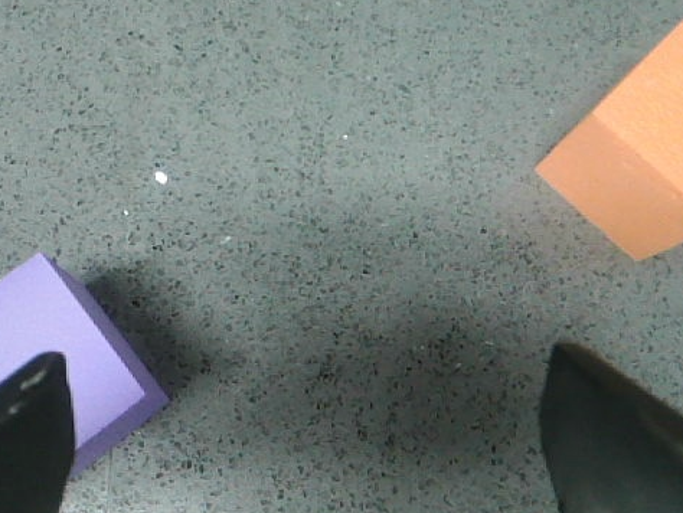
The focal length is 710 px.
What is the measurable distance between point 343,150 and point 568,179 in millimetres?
97

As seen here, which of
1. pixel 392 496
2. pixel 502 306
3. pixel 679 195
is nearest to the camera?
pixel 679 195

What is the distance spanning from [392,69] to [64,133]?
151 millimetres

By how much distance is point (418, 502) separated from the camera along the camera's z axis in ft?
0.94

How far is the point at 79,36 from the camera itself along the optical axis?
314 mm

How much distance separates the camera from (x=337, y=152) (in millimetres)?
316

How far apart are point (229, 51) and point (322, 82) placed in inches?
1.78

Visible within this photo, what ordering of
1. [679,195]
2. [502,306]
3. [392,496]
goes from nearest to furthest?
[679,195] → [392,496] → [502,306]

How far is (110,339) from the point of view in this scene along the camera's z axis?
0.24 m

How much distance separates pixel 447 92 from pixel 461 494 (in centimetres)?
17.3

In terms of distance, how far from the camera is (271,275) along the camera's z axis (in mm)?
300

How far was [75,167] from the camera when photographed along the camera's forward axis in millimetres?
301

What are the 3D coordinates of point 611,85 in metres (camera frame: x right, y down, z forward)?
(0.127, -0.081, 0.338)

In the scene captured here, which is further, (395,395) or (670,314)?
(670,314)

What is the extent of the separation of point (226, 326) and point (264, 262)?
3.1 centimetres

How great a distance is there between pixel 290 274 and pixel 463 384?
0.08 metres

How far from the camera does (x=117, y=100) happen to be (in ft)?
1.01

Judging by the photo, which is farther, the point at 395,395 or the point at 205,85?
the point at 205,85

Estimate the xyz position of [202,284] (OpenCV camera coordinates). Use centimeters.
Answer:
(-5.8, 1.2, 29.6)

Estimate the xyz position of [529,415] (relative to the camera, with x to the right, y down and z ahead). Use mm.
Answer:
(76, 64, 299)

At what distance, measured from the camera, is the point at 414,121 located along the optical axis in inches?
12.73

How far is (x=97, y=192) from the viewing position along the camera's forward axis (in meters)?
0.30

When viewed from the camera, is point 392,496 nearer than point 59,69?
Yes
